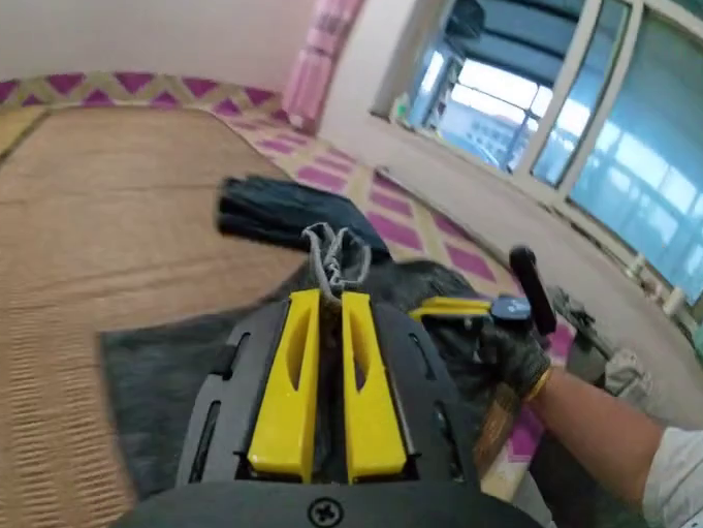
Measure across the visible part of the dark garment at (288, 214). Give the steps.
Actual size ~ 35.1 cm
Edges: (218, 200), (377, 232)
Size in the image = sqrt((377 - 218)**2 + (232 - 200)**2) = 162 px
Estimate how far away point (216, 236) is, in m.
0.502
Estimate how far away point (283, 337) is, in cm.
9.5
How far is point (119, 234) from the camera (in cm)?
41.6
